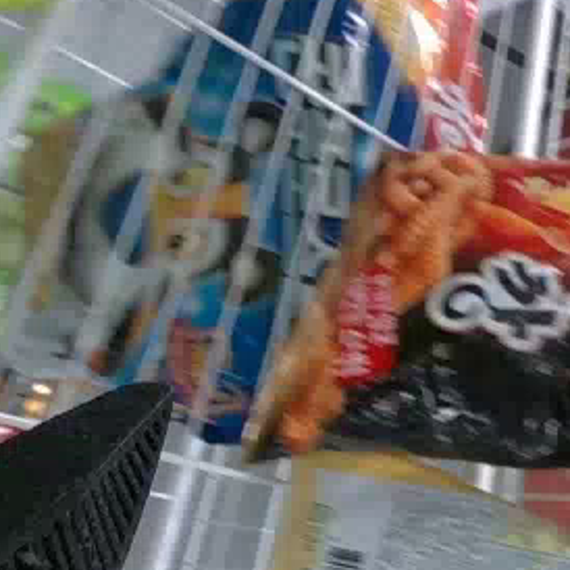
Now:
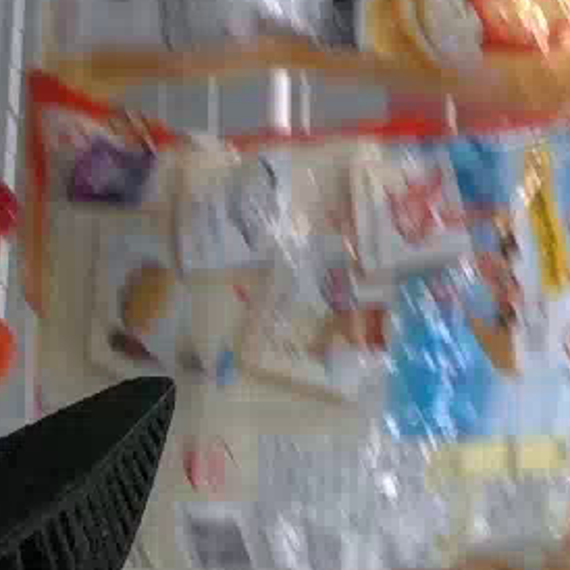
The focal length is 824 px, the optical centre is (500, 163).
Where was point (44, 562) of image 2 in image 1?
on the gripper
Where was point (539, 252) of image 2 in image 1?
out of view
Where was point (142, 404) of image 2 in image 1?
on the gripper
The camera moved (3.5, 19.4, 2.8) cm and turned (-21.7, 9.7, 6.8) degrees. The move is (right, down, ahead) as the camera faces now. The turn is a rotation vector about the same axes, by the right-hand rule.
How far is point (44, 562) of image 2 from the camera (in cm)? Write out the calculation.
Match in image 1: it moves with the camera, so can't triangulate
Depth by eye: about 10.9 cm
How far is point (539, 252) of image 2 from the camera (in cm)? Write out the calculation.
Match in image 1: out of view, so can't triangulate
Depth by eye: about 22.5 cm
